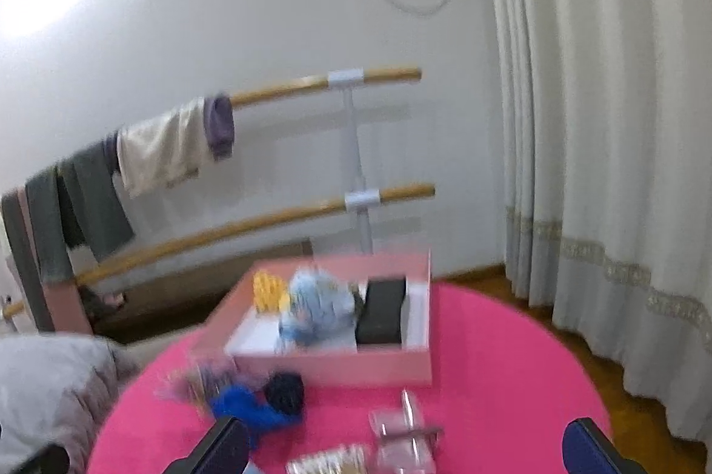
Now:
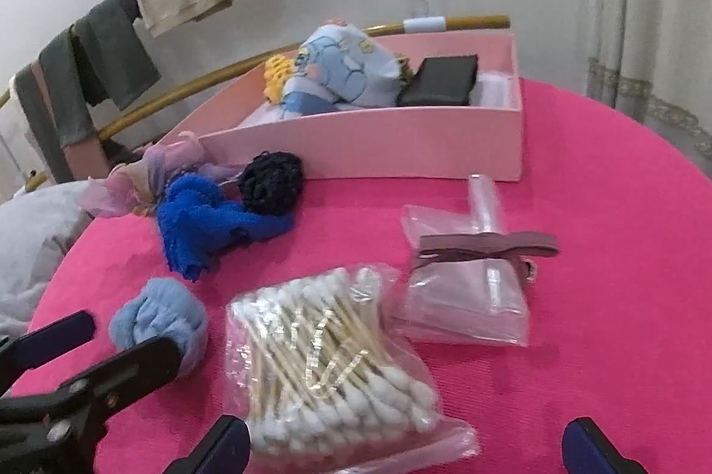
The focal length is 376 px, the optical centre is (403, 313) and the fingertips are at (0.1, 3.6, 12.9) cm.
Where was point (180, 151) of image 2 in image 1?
[221, 367]
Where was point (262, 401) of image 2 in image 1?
out of view
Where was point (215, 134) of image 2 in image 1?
[243, 355]
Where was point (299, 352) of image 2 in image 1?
out of view
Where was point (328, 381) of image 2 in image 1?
out of view
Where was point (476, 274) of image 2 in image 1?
[408, 443]
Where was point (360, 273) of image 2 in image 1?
[352, 448]
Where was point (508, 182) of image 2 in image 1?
[425, 387]
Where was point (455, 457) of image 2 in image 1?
out of view
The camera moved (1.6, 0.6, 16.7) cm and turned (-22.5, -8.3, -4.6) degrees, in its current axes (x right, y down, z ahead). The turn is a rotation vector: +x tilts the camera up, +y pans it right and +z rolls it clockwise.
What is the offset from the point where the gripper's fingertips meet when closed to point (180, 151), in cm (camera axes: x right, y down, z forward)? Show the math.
Same point in image 1: (221, 367)
Lens distortion: too large to triangulate
Estimated depth ≈ 20.1 cm
Right of the camera ≈ -14.9 cm
Down from the camera ≈ -10.8 cm
Offset = (right, down, depth) - fingertips = (-14.9, -10.8, 20.1) - (0.1, 3.6, 12.9) = (-15.0, -14.4, 7.2) cm
Between the fingers? no
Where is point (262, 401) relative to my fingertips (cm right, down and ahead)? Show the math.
Same point in image 1: out of view, so can't triangulate
Estimated depth ≈ 12.0 cm
Right of the camera ≈ -4.8 cm
Down from the camera ≈ 3.0 cm
Offset = (right, down, depth) - fingertips = (-4.8, 3.0, 12.0) - (0.1, 3.6, 12.9) = (-4.9, -0.6, -0.9) cm
Between the fingers? maybe
